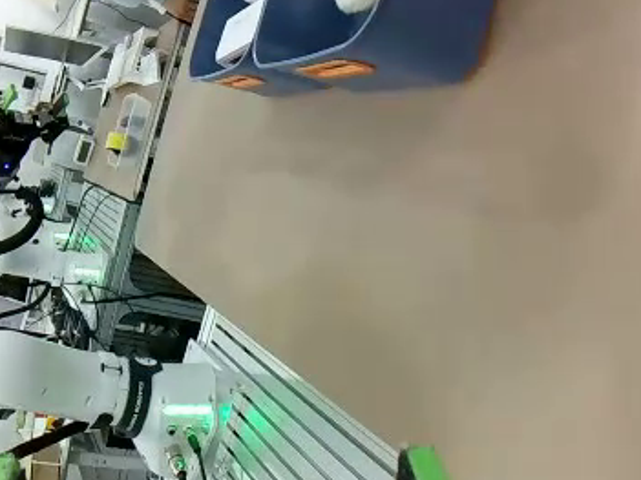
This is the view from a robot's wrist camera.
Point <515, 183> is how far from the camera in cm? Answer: About 39.9 centimeters.
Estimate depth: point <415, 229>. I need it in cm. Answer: About 47.8 centimeters.
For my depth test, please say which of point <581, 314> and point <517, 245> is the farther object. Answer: Point <517, 245>.
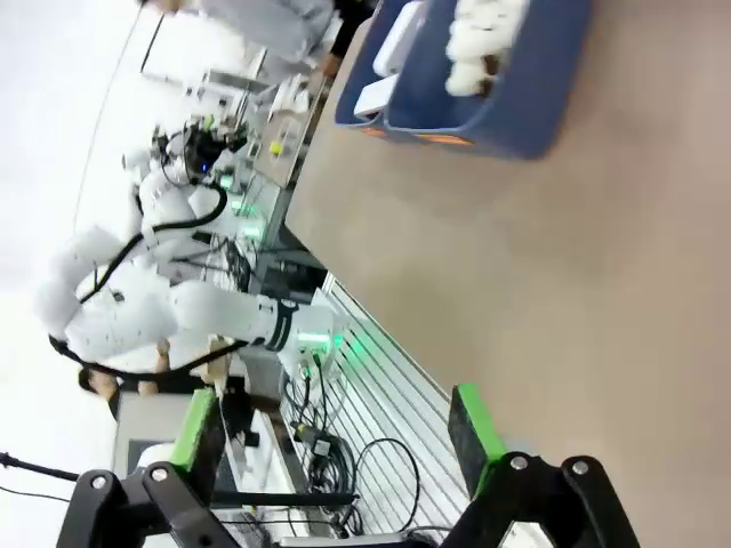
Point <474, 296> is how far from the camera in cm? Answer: About 42.7 centimeters.
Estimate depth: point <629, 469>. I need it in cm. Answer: About 23.4 centimeters.
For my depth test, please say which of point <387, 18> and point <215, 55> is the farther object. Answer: Point <215, 55>.
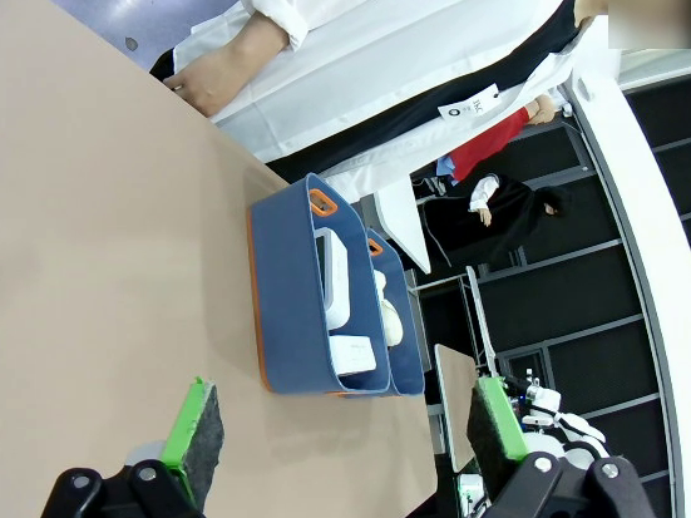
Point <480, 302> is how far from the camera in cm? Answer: About 494.5 centimeters.
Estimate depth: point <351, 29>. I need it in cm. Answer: About 58.5 centimeters.
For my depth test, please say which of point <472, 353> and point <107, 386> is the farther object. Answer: Point <472, 353>.
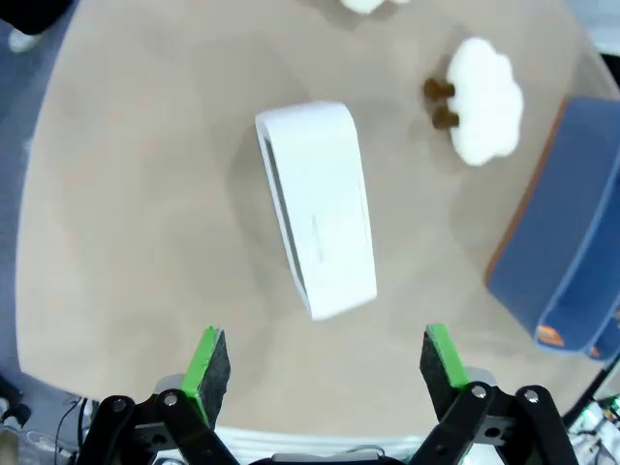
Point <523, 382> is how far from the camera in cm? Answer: About 50.2 centimeters.
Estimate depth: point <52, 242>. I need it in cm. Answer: About 22.1 centimeters.
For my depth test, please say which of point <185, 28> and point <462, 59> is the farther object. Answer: Point <462, 59>.
